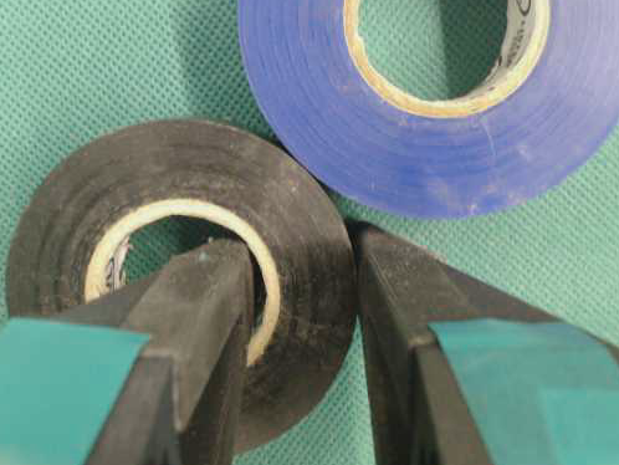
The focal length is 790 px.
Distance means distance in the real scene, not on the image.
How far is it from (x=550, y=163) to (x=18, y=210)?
10.6 cm

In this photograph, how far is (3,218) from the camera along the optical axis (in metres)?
0.163

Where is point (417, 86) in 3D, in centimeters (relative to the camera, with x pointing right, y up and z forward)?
(2.1, 2.9, 15.7)

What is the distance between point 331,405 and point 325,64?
0.245ft

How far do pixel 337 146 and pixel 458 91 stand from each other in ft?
0.100

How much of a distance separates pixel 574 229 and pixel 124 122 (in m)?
0.096

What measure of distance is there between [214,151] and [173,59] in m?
0.035

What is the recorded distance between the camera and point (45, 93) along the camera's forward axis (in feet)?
0.517

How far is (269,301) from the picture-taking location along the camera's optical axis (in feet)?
0.441

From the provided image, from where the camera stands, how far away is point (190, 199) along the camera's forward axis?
0.131 meters

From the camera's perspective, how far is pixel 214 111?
0.159 meters

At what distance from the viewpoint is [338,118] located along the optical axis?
0.143 meters

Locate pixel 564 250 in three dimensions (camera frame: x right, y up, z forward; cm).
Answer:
(5.4, -0.4, 16.7)

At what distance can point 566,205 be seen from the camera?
165mm

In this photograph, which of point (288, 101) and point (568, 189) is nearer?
point (288, 101)

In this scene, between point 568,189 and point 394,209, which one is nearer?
point 394,209

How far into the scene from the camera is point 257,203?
0.132 meters

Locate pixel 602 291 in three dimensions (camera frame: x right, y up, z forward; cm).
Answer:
(4.5, -0.9, 12.1)

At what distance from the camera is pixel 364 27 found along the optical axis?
154 millimetres

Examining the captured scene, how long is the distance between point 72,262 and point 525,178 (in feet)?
0.266
